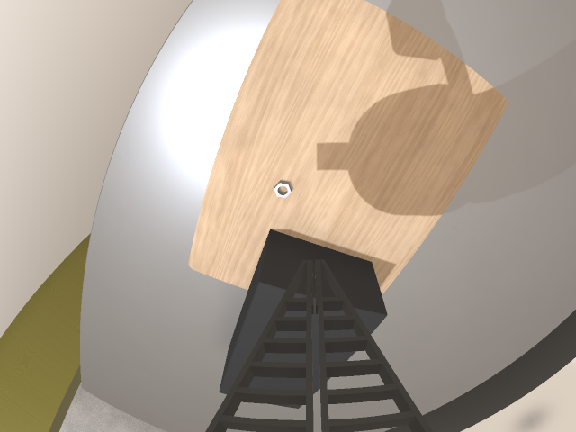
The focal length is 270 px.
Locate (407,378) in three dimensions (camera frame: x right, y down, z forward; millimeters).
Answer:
(205, 291, 395)

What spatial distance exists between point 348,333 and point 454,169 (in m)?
0.176

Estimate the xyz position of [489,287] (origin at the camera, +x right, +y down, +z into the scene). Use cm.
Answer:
(26.3, 9.6, 28.4)

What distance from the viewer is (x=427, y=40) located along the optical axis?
0.166 meters

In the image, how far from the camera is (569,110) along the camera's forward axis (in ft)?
0.541

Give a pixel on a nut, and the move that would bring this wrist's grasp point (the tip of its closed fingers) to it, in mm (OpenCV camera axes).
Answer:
(279,192), offset (-19, -42, 116)

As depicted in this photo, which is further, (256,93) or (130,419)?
(130,419)

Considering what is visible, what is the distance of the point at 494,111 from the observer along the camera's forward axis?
0.604 feet

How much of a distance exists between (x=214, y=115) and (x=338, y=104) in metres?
0.101

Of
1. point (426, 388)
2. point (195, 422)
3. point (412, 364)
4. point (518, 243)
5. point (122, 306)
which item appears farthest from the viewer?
point (195, 422)

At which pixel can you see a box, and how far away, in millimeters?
[270,292], 197 millimeters

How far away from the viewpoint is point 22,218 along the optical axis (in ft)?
1.663

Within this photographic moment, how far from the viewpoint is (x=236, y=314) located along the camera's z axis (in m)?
0.322

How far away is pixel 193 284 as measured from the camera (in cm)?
30.2

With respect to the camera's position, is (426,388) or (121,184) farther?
(426,388)

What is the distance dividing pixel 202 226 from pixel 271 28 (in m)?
0.188

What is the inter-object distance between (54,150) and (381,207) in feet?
2.583

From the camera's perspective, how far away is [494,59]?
6.38 inches

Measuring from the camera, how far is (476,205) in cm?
23.1
